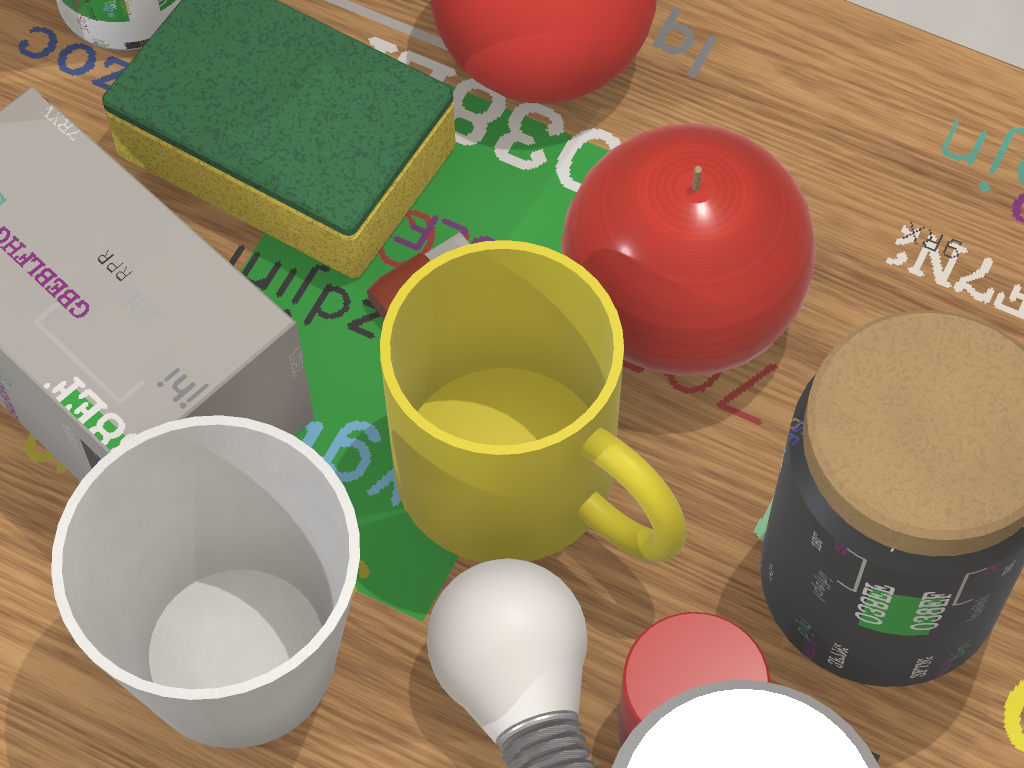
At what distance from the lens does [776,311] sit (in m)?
0.708

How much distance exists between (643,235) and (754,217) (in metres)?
0.035

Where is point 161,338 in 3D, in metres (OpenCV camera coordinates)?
(-0.106, -0.014, 0.685)

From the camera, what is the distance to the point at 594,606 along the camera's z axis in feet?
2.347

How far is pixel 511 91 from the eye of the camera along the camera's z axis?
774 millimetres

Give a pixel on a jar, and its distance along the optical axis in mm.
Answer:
(900, 500), 607 mm

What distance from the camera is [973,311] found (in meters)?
0.764

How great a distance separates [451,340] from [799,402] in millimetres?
132

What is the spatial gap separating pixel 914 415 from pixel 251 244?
0.860ft

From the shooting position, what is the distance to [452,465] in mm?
664

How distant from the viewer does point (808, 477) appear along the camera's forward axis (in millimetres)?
629

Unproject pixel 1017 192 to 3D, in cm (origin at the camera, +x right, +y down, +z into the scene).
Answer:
(17.6, -6.7, 78.6)

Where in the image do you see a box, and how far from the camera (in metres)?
[122, 304], 0.690 metres

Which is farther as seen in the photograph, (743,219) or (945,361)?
(743,219)

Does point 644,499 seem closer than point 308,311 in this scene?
Yes

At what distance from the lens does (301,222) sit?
755 mm

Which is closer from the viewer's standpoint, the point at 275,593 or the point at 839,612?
the point at 839,612

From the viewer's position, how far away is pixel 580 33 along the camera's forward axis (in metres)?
0.751

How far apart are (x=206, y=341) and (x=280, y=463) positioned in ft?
0.160
